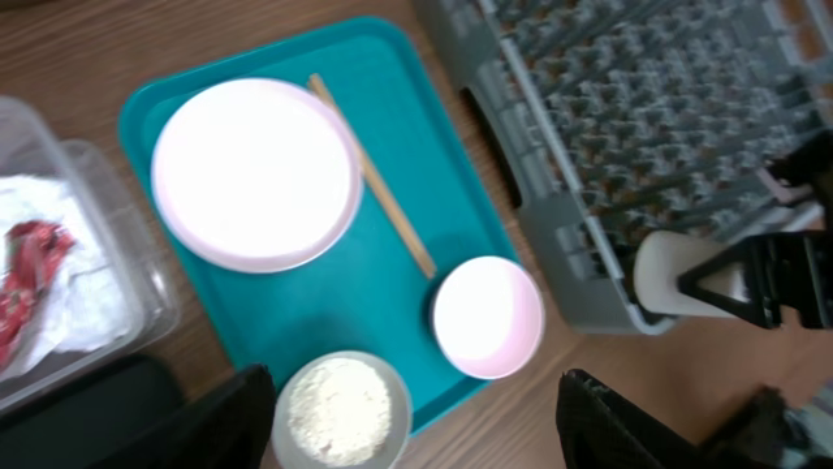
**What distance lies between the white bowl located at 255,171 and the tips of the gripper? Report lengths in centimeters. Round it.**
~37 cm

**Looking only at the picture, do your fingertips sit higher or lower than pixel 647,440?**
higher

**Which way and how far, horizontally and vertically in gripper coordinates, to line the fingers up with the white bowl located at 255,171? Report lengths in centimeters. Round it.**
16 cm left; 5 cm down

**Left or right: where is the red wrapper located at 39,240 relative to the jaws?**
left

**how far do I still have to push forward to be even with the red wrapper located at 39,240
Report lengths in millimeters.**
~225 mm

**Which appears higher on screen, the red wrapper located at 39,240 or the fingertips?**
the red wrapper located at 39,240

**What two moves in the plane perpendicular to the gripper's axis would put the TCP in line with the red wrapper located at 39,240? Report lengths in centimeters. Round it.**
30 cm left; 8 cm down

